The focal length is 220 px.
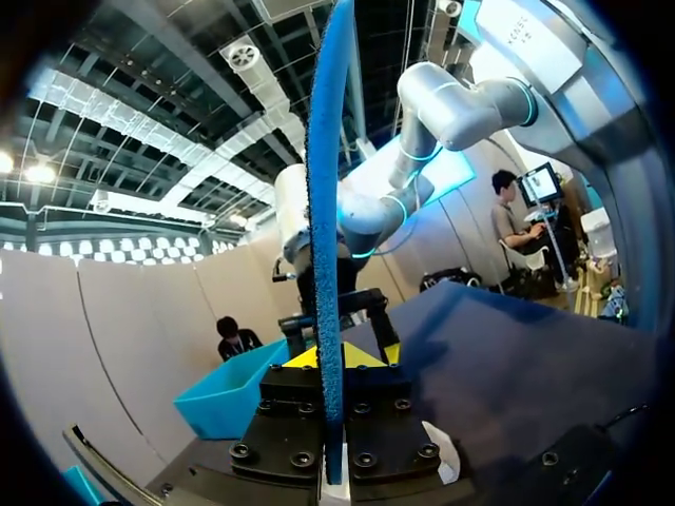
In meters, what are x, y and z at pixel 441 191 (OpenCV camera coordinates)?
(0.847, -0.537, 1.593)

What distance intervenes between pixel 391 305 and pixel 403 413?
2.35 metres

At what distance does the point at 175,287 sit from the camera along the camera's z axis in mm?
1855

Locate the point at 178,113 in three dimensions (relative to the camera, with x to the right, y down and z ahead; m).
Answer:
(-3.365, -3.111, 3.118)

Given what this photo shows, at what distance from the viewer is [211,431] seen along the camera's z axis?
38.2 cm

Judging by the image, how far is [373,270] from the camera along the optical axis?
231.1cm

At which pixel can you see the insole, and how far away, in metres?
[329, 210], 0.058 metres

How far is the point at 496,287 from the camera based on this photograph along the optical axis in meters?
1.81

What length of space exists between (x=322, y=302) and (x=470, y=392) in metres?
0.36

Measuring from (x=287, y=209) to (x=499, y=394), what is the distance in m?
0.43

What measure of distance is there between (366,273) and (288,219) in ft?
6.80

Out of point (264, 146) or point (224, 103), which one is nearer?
point (224, 103)

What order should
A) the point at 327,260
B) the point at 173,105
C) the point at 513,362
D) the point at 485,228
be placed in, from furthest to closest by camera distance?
the point at 173,105 > the point at 485,228 > the point at 513,362 > the point at 327,260

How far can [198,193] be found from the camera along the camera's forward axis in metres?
5.61

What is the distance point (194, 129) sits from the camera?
11.991ft

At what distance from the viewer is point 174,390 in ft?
3.95

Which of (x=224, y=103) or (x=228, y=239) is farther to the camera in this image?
(x=228, y=239)

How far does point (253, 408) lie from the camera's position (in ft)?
1.21
